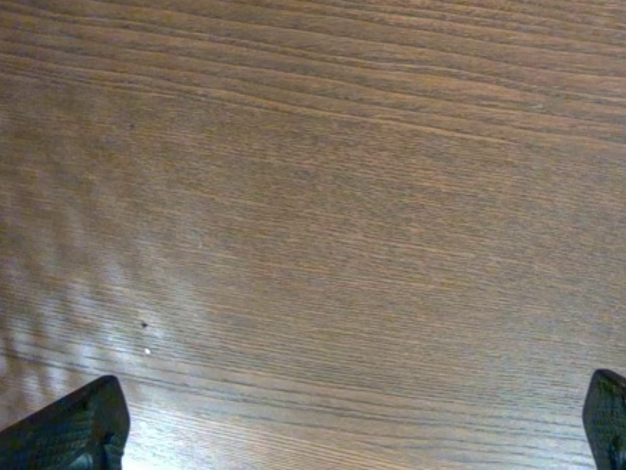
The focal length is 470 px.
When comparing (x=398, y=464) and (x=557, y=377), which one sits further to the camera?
(x=398, y=464)

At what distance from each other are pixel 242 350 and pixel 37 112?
0.516 ft

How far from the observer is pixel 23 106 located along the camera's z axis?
244 mm

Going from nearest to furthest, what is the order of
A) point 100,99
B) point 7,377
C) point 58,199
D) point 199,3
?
point 199,3, point 100,99, point 58,199, point 7,377

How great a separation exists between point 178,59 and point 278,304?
0.125 m

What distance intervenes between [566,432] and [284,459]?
154mm

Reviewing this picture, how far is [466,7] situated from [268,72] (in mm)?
87

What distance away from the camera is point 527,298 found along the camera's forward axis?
207 millimetres

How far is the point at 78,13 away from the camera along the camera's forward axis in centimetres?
22.3

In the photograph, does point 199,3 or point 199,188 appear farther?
point 199,188

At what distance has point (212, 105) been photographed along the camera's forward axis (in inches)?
8.62

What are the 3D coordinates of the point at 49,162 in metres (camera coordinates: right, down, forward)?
(-0.133, -0.037, 0.250)

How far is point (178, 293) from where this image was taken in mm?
253

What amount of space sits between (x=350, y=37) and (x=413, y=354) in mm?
151

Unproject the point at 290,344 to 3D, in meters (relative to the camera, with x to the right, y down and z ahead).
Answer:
(-0.011, 0.057, 0.245)

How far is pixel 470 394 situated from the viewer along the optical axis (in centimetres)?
22.8

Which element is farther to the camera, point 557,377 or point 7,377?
point 7,377

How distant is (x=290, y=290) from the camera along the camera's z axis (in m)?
0.236

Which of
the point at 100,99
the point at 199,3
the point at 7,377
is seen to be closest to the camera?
the point at 199,3

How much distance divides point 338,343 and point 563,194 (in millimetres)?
129

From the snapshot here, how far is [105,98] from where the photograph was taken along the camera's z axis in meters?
0.232

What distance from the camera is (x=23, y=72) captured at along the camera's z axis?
0.784 ft

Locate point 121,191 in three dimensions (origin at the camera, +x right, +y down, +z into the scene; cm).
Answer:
(-9.6, -2.2, 24.4)
